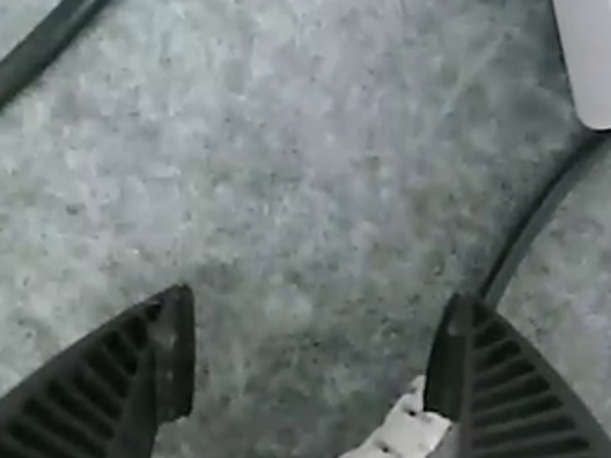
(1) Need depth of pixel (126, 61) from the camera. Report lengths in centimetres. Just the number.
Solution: 12.7
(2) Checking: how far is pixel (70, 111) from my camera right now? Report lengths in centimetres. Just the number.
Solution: 12.4
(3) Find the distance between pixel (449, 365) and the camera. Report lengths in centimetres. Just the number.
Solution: 11.9
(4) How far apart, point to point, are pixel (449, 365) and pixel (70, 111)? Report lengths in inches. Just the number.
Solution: 2.7
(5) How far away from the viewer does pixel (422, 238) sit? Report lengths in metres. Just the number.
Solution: 0.142
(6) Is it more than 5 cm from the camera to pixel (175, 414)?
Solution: yes
